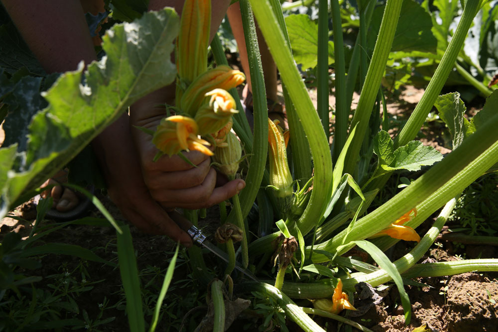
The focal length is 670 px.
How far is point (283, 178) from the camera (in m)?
1.054
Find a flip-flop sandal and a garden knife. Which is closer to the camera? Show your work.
Flip-flop sandal: at (73, 211), depth ≈ 133.5 cm
Garden knife: at (204, 242), depth ≈ 101.3 cm
Comparison: 101.3 < 133.5
Closer to the camera: garden knife
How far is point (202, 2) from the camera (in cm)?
86.1
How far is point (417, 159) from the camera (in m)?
1.055
